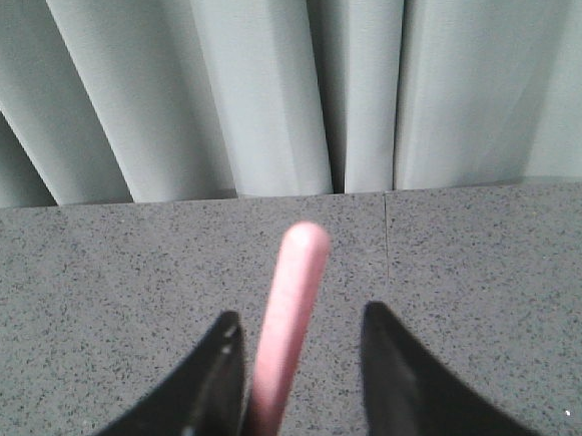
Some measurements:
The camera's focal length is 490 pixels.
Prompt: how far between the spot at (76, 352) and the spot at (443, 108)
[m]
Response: about 0.311m

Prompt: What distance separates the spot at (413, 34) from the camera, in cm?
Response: about 33.4cm

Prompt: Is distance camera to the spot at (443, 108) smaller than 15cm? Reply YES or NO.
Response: NO

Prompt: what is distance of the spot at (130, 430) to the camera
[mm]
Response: about 69mm

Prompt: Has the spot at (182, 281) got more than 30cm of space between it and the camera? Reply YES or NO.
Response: YES

